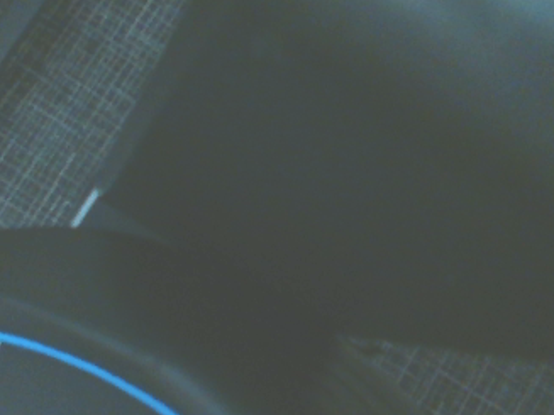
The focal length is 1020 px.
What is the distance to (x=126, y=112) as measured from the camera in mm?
793

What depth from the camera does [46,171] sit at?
2.537 ft

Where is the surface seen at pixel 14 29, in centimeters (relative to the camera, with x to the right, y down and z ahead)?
(-18.4, -12.5, 71.1)

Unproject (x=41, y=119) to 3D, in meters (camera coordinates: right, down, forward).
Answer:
(-0.180, -0.067, 0.774)

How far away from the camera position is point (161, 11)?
2.621 feet

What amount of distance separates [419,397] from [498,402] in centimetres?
6.0

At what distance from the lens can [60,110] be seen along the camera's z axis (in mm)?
777

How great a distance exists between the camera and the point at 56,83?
2.549 feet

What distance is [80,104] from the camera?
78.1 cm

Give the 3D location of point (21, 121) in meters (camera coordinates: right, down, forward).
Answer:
(-0.194, -0.066, 0.770)

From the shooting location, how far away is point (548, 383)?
80.3cm

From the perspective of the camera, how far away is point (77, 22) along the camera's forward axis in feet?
2.569

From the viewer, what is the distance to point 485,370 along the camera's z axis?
798 millimetres
